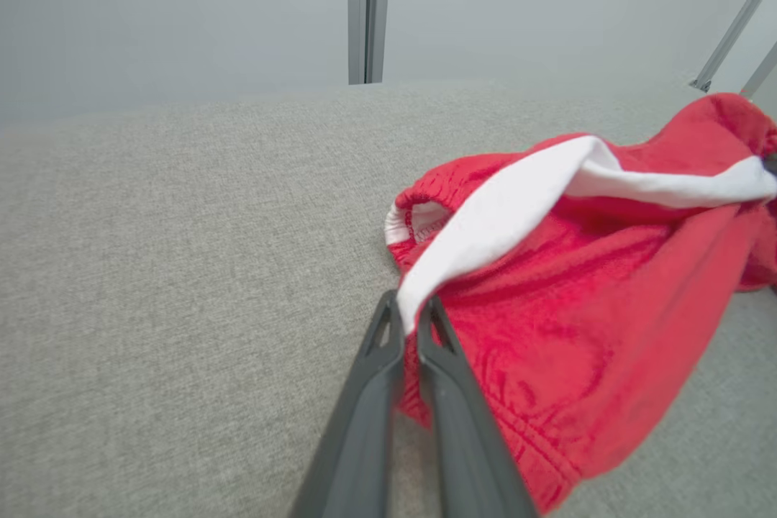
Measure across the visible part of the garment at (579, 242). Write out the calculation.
Actual size ~ 10.2 cm
Opposite edges: (525, 152), (674, 397)
Apparent size = sqrt((674 - 525)**2 + (397 - 152)**2) = 287 px
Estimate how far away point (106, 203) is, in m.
0.175
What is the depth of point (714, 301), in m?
0.140
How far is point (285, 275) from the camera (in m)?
0.157
